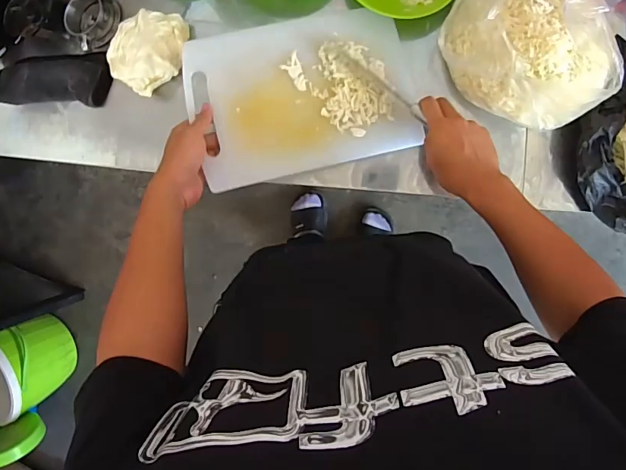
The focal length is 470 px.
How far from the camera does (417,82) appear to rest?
60.5 centimetres

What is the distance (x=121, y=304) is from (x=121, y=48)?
15.06 inches

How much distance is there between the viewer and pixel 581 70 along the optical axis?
1.578 feet

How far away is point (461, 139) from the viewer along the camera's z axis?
1.740ft

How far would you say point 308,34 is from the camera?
59.0 centimetres

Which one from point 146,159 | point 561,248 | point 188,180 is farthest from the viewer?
point 146,159

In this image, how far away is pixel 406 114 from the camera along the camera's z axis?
23.97 inches

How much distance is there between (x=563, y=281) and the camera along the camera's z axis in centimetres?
41.1

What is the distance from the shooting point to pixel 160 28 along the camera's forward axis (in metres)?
0.595

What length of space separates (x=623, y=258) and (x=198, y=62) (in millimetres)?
1428

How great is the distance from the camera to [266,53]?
585 millimetres

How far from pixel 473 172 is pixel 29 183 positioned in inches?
61.28

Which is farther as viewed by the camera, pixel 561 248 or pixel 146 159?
pixel 146 159

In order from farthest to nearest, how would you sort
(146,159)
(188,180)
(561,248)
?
(146,159), (188,180), (561,248)

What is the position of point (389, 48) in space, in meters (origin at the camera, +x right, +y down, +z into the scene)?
(0.108, -0.258, 0.605)

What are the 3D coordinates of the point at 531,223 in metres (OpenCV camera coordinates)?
(0.229, -0.006, 0.453)

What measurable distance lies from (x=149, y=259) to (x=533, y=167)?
0.519 metres

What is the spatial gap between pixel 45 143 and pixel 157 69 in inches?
10.15

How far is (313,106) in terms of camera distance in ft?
1.954

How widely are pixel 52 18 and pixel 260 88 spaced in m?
0.368

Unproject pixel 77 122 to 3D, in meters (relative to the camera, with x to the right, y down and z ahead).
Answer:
(-0.393, -0.175, 0.685)
